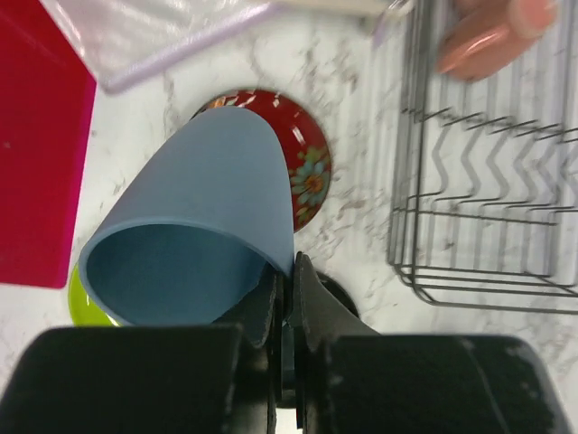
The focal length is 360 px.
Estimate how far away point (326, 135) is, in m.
0.40
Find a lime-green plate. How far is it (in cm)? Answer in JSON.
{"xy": [85, 312], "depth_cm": 34.6}
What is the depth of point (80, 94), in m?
0.35
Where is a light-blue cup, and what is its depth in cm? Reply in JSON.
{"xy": [191, 234], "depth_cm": 18.1}
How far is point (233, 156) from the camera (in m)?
0.14
